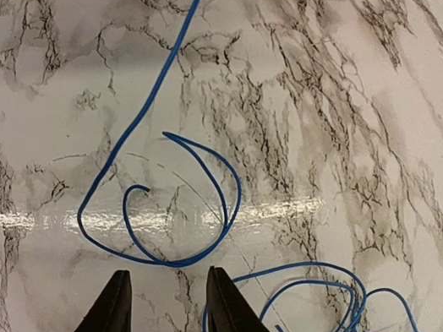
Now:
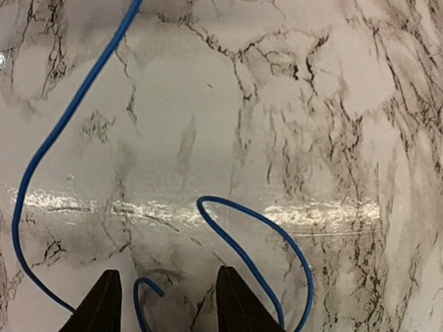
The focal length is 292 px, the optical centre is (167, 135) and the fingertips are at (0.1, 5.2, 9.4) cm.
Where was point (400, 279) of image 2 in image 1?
[303, 184]
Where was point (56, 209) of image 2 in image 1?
[59, 158]
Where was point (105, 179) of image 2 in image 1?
[96, 133]
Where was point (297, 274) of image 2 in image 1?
[229, 181]
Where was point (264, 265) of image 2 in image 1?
[206, 176]
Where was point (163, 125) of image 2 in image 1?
[133, 95]
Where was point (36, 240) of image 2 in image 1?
[44, 184]
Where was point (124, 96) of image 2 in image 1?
[106, 79]
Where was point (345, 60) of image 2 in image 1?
[250, 50]
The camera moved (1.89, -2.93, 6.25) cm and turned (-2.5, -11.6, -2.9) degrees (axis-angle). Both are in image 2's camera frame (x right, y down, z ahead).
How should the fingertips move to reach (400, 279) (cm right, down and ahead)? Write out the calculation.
Same point in image 1: (303, 184)
Lens distortion: too large to triangulate
Depth by eye ≈ 8.0 cm
Right of the camera ≈ 9.2 cm
Down from the camera ≈ 5.7 cm
Offset = (right, down, depth) - fingertips = (9.2, 5.7, 8.0) - (0.1, 5.2, 9.4) = (9.1, 0.5, -1.4) cm
Would closing now pinch that exact spot? no
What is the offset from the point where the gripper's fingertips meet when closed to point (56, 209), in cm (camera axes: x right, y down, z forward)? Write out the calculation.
Same point in image 1: (59, 158)
Lens distortion: large, but it has little effect on this depth
With the camera's turn undone = (59, 158) rotated by (2.5, 11.6, 2.9) degrees = (122, 141)
Parallax in y = 141 - 209 = -68 px
Pixels from centre = 141 - 135 = 6 px
Depth = (focal length · move down - pixels from centre · move ahead) / parallax = (292 · (-2.93) - 6 · 6.25) / (-68) = (-855.56 - 37.5) / (-68) = -893.06 / (-68) = 13.1 cm
Right of the camera ≈ -5.3 cm
Down from the camera ≈ 3.6 cm
Offset = (right, down, depth) - fingertips = (-5.3, 3.6, 13.1) - (0.1, 5.2, 9.4) = (-5.4, -1.6, 3.7) cm
Would closing now pinch that exact spot? no
